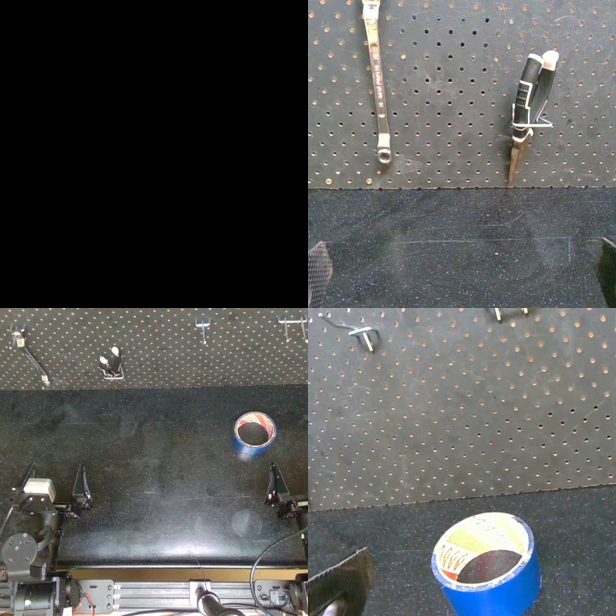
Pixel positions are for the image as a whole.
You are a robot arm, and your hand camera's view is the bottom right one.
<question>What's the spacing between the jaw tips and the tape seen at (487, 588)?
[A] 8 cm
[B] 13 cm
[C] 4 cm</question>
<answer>B</answer>
